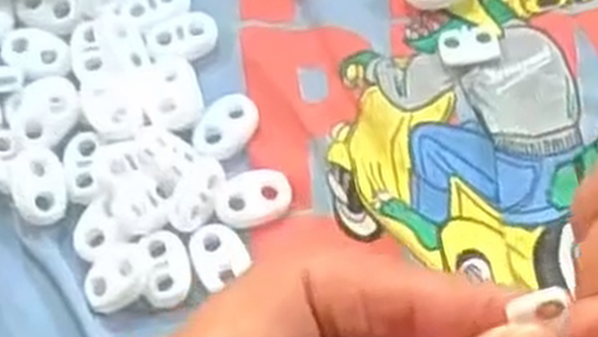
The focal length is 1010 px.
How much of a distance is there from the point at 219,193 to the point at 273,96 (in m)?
0.037

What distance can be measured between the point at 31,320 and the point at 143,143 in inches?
2.35

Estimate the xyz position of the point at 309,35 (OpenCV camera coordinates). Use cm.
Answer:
(0.3, -4.2, 32.0)

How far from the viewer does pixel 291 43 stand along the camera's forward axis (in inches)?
12.55

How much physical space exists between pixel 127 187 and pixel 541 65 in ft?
0.432

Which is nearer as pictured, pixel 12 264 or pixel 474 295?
pixel 474 295

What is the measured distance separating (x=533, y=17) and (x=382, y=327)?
0.170 meters

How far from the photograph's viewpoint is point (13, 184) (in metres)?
0.296

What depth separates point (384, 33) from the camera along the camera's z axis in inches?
12.59

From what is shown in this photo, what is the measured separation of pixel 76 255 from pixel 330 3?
0.112 meters

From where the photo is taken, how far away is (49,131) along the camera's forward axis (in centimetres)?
30.5

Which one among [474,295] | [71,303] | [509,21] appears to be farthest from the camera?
[509,21]

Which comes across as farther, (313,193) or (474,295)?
(313,193)

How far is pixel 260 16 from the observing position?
32.4 cm

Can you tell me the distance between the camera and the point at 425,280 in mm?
179

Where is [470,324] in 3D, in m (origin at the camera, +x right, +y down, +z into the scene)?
(0.031, 0.028, 0.178)

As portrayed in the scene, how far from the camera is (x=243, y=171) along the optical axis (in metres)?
0.302

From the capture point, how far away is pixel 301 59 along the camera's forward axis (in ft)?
1.038

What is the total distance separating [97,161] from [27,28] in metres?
0.057

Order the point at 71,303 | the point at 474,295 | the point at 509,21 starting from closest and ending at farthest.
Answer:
the point at 474,295, the point at 71,303, the point at 509,21

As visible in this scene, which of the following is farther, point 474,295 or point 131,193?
point 131,193

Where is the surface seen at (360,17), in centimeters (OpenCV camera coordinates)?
(2.0, -4.8, 32.3)

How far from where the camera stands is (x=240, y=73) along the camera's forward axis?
1.040ft
